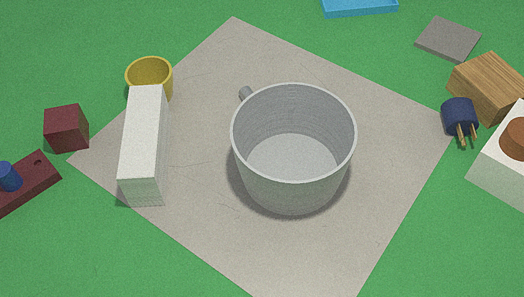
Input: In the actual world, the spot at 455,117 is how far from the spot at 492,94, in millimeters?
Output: approximately 47 mm
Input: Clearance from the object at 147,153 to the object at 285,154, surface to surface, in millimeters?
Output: approximately 66 mm
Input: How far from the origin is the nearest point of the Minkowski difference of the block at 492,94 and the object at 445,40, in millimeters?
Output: approximately 17 mm
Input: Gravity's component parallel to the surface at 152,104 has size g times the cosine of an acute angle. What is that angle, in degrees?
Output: approximately 90°
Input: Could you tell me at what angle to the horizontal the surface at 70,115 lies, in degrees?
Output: approximately 0°
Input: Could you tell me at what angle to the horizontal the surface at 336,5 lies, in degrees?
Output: approximately 0°
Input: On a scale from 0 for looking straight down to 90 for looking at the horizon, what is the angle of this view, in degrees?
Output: approximately 36°
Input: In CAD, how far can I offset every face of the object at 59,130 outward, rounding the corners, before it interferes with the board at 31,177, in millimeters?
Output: approximately 9 mm
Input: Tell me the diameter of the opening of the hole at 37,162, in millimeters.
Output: approximately 7 mm
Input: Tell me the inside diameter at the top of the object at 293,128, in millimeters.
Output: approximately 102 mm
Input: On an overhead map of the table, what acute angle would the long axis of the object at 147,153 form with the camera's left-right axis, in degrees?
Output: approximately 87°
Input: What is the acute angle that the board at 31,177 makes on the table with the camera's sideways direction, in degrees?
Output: approximately 43°
